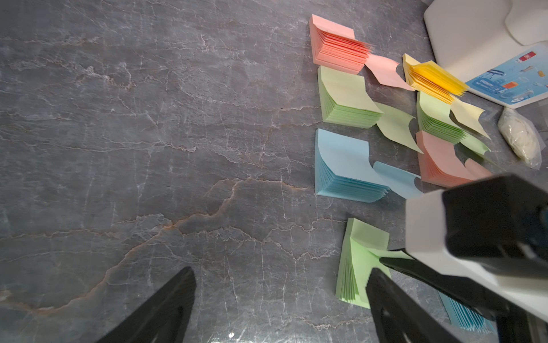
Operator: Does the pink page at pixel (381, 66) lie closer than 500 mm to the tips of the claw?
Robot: yep
